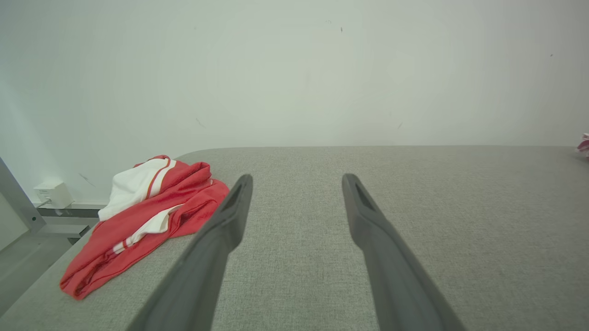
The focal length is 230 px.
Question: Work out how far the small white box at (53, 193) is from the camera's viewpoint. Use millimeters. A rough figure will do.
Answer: 724

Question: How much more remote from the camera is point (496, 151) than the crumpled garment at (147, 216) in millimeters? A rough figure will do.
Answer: 175

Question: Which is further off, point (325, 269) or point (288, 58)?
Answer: point (288, 58)

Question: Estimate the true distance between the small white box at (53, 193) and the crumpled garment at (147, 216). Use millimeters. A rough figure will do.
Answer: 791

